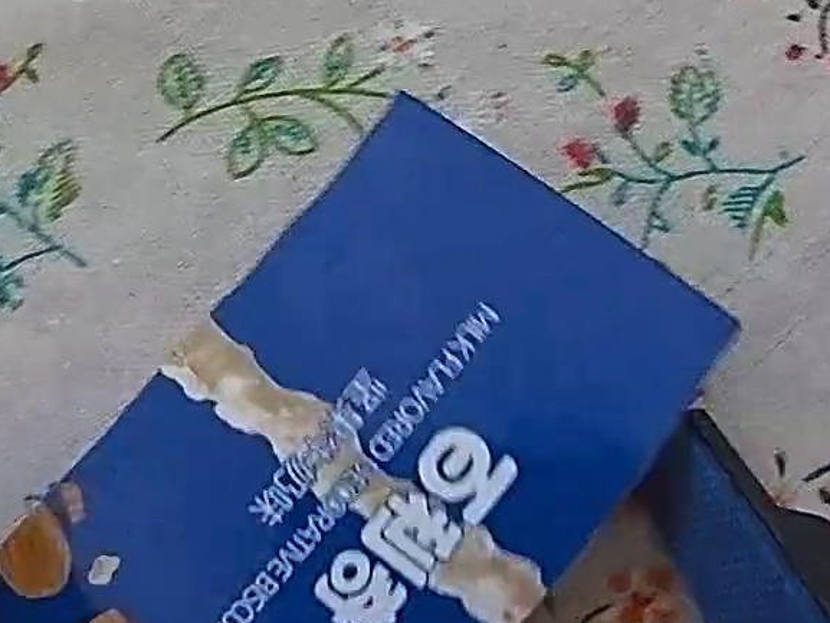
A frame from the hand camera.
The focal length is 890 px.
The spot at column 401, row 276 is 17 millimeters above the table.
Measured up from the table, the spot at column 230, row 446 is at 17 millimeters.
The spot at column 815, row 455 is 0 millimeters above the table.
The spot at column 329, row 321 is 17 millimeters above the table.
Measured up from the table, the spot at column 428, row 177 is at 16 millimeters.
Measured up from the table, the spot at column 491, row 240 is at 17 millimeters.
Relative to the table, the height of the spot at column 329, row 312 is 17 millimeters.
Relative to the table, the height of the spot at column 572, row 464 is 18 millimeters.
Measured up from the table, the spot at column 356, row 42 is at 0 millimeters.
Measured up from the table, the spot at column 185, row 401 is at 17 millimeters.
